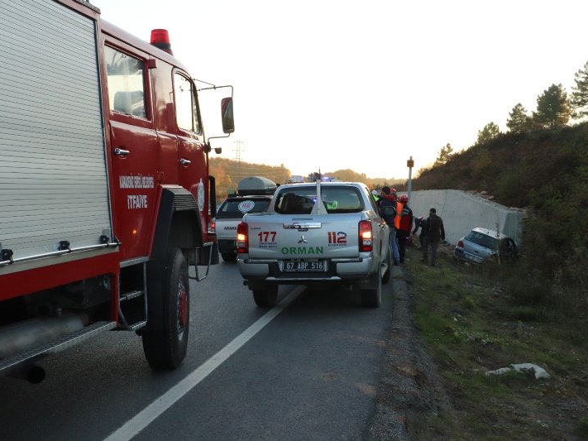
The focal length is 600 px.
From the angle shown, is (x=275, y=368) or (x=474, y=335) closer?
(x=275, y=368)

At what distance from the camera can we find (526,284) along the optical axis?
12.9m

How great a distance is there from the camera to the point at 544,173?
103 feet

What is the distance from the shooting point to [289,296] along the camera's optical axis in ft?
33.5

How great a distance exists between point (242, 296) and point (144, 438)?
6016 millimetres

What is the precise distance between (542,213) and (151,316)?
685 inches

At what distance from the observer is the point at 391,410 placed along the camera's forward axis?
468 centimetres

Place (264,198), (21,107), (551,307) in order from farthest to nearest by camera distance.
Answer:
(264,198)
(551,307)
(21,107)

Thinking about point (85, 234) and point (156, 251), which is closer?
point (85, 234)

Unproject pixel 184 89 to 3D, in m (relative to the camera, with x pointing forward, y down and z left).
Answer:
(6.62, -1.43, 1.20)

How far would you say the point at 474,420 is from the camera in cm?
499

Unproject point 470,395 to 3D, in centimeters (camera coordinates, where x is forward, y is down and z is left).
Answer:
(570, 166, -167)

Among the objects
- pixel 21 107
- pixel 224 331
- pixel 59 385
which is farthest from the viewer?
pixel 224 331

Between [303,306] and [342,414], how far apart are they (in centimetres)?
468

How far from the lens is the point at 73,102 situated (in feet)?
13.5

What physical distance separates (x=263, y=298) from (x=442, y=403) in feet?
13.7

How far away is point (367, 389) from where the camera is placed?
5.24 metres

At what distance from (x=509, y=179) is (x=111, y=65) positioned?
31.1m

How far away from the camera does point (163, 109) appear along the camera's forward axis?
19.1 feet

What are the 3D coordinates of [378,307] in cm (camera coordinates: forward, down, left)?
(928, 134, -130)

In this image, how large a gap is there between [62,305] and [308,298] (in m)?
6.07

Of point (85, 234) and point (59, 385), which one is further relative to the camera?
point (59, 385)

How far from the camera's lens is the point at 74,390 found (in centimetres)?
510
